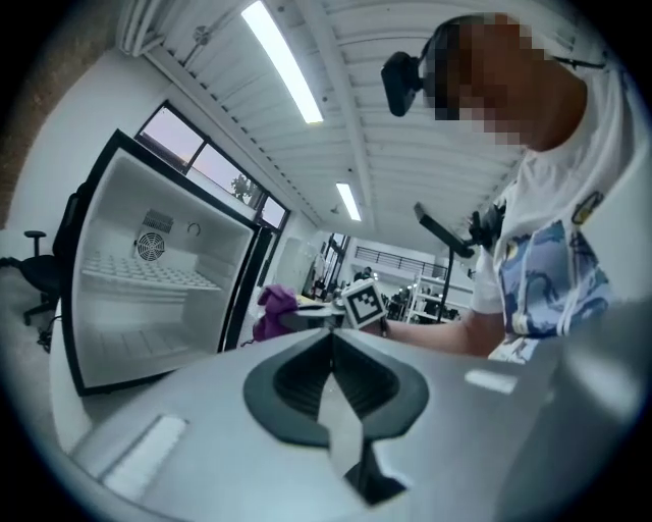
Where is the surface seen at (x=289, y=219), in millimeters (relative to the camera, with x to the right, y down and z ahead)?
(-907, -869, 3670)

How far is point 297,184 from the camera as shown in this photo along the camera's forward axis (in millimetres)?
2967

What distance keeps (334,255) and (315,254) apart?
77.0 centimetres

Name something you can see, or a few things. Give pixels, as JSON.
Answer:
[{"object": "fridge", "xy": [153, 296]}]

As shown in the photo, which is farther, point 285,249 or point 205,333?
point 285,249

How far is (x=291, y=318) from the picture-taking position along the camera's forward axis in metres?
0.264

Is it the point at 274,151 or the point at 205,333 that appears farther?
the point at 274,151

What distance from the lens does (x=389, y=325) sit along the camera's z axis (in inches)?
10.73

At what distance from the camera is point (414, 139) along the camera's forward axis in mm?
1241

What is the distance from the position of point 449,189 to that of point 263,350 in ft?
8.264

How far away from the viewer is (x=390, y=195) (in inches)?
91.18

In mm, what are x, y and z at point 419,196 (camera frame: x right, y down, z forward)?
(1418, -901, 2068)

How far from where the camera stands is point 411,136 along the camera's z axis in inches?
48.22

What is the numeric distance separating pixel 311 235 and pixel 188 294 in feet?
13.117

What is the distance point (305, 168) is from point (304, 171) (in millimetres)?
105

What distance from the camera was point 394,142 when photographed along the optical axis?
54.19 inches

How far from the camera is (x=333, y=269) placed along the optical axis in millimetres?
4565

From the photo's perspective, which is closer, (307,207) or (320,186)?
(320,186)
